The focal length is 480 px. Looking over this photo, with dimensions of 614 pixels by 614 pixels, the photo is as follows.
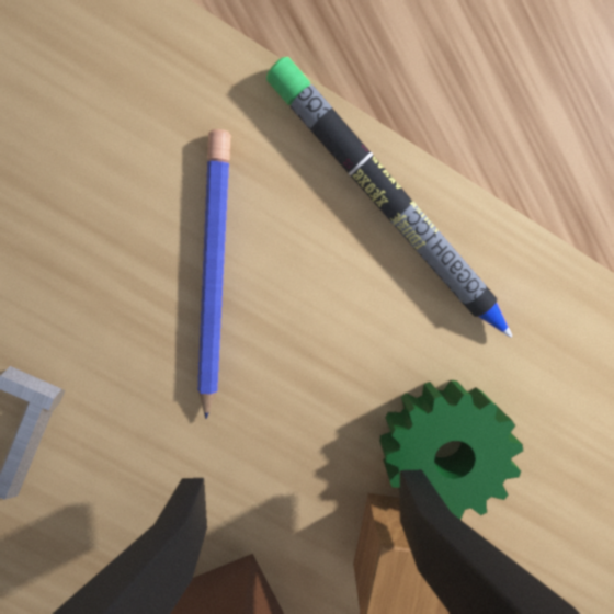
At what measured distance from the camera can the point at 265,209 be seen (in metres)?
0.16

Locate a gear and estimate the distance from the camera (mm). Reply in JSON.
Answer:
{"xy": [445, 423], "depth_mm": 161}

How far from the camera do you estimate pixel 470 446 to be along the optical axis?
0.543ft

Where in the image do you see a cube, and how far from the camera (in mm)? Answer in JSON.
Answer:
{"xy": [388, 565], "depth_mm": 153}

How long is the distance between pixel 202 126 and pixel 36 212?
0.209 feet

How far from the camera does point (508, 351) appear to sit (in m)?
0.17

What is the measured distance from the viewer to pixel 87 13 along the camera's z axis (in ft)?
0.50

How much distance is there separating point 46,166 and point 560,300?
0.18m

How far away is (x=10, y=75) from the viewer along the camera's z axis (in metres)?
0.16

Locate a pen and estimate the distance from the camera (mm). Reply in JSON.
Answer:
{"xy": [384, 191], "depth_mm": 153}

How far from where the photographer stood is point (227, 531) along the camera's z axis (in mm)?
185

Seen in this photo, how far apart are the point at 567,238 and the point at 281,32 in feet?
0.39

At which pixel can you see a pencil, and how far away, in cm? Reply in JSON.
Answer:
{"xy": [213, 265], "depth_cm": 16.0}

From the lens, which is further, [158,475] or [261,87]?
[158,475]

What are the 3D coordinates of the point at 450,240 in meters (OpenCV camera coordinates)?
(0.049, -0.023, 0.166)

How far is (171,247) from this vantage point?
0.544 feet

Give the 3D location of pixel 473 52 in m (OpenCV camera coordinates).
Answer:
(0.054, -0.083, 0.156)

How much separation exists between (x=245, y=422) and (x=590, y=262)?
0.442 ft

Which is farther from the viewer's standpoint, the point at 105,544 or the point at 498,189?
the point at 105,544

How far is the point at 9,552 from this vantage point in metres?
0.19

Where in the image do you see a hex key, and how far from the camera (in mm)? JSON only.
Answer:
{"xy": [29, 425], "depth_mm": 168}
